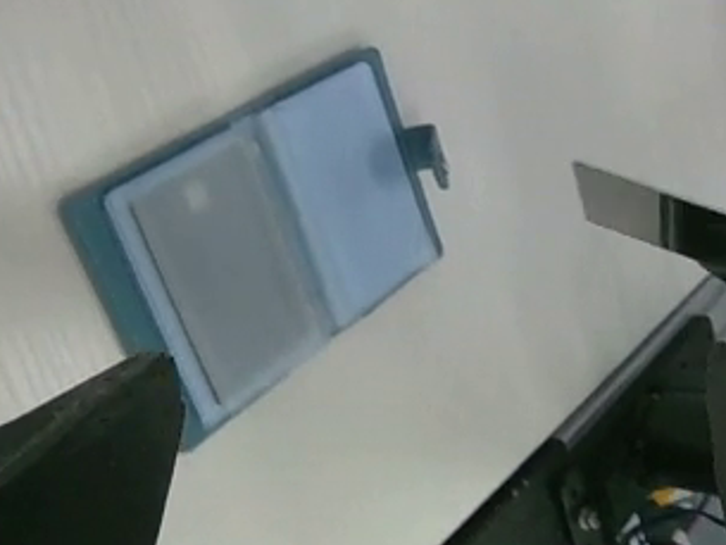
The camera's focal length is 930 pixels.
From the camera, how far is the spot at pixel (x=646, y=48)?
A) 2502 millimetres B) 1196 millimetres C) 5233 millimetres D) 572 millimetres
D)
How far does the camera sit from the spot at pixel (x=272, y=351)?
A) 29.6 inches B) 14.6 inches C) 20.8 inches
B)
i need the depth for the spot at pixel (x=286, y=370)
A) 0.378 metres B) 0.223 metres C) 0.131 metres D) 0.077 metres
A)
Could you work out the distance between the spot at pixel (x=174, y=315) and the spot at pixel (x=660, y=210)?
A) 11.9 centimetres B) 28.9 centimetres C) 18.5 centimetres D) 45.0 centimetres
C)
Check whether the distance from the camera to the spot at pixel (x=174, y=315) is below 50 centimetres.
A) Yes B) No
A)
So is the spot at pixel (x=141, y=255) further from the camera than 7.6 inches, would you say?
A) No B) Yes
B)
